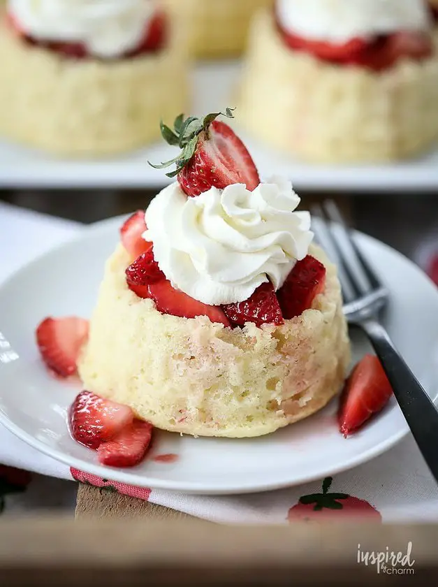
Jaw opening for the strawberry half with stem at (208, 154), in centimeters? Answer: Approximately 3.0cm.
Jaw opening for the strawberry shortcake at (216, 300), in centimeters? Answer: Approximately 7.4cm.
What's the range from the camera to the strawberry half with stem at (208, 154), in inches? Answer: Approximately 14.7in.
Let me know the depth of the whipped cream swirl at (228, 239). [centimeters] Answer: Approximately 37.3cm.
